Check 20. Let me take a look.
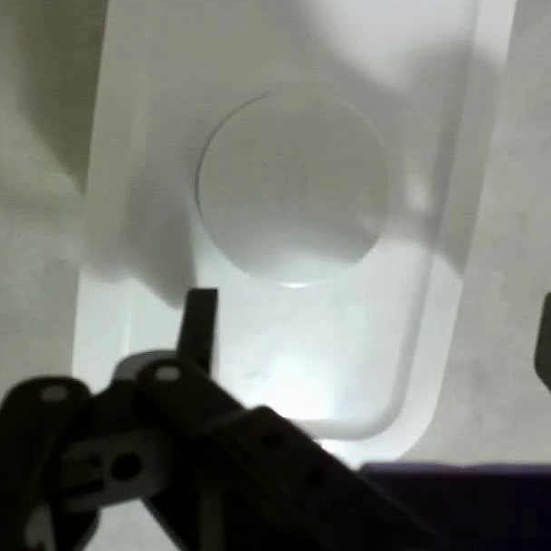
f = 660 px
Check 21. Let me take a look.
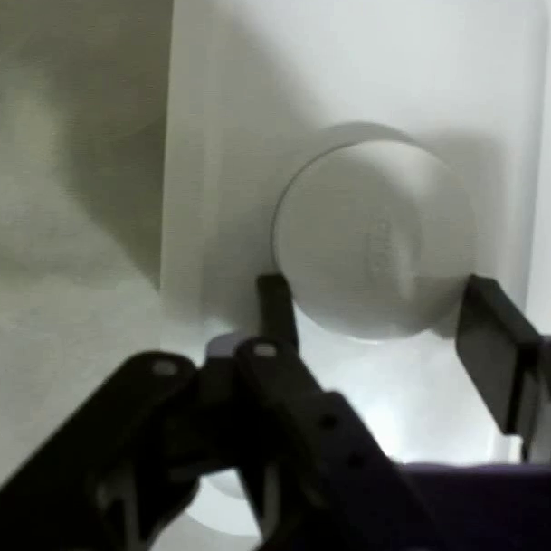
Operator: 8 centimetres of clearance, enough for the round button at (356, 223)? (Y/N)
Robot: Y
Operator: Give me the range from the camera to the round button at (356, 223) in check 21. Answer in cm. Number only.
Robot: 16.2
